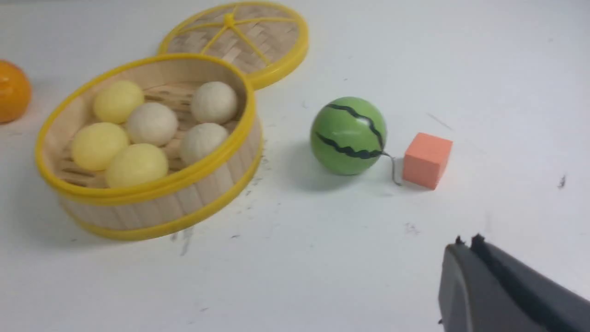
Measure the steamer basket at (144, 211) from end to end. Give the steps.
Real size ≈ 19.9 cm
Edges: (56, 193), (253, 98)
Size in the image = √((253 − 56)² + (193 − 98)²) = 219 px
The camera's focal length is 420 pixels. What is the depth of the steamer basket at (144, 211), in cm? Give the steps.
Distance from the camera = focal length × real size / size in the image = 420 × 19.9 / 219 = 38.2 cm
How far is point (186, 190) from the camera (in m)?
0.37
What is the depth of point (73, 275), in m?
0.37
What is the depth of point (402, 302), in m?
0.32
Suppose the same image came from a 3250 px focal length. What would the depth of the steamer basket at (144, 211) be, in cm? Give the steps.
Distance from the camera = focal length × real size / size in the image = 3250 × 19.9 / 219 = 295.3 cm
